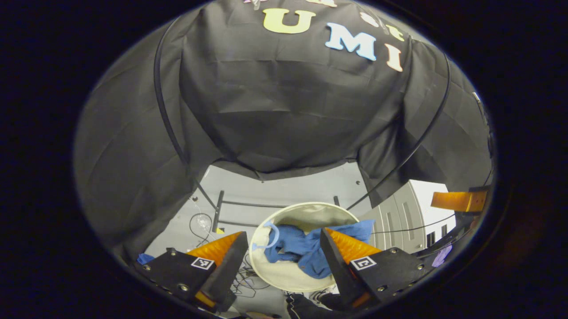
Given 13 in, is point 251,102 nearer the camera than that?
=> nope
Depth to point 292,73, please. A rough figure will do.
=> I'd estimate 26 in.
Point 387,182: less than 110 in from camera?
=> yep
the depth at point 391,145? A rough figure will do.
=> It's 44 in away.
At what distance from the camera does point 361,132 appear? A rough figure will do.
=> That's 43 in.
